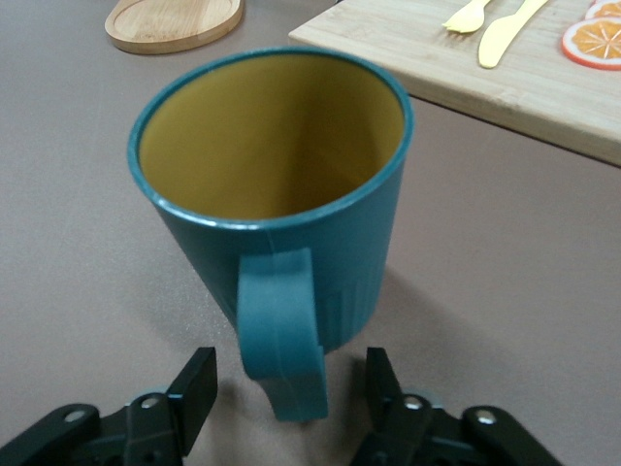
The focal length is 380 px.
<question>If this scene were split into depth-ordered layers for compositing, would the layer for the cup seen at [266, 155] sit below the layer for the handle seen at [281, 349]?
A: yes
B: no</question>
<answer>A</answer>
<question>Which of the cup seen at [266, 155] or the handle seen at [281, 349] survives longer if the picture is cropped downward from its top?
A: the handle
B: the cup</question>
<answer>A</answer>
